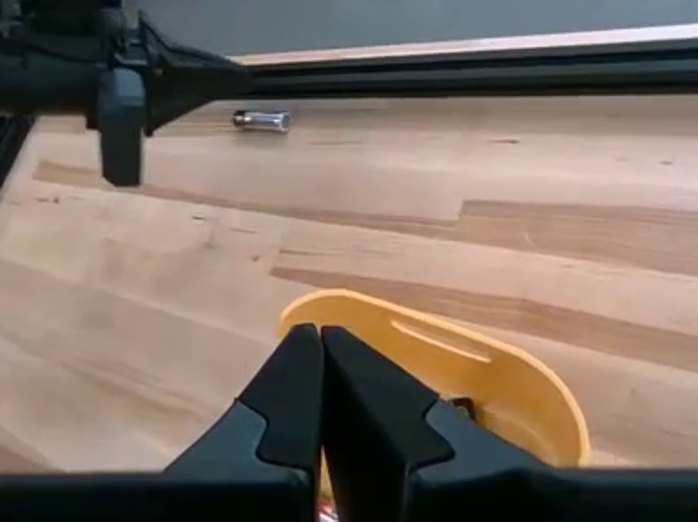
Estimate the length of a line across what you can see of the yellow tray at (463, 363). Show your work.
Actual size: about 12.8 cm
Opposite edges: (305, 296), (586, 431)
Apparent size = sqrt((586 - 305)^2 + (431 - 296)^2) = 312 px
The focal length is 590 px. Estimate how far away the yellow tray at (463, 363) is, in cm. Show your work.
Distance = focal length * actual size / apparent size = 590 * 12.8 / 312 = 24.2 cm
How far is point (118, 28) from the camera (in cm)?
35.2
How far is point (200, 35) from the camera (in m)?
2.094
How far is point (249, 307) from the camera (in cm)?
40.2
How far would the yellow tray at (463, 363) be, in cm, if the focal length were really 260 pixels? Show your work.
Distance = focal length * actual size / apparent size = 260 * 12.8 / 312 = 10.7 cm
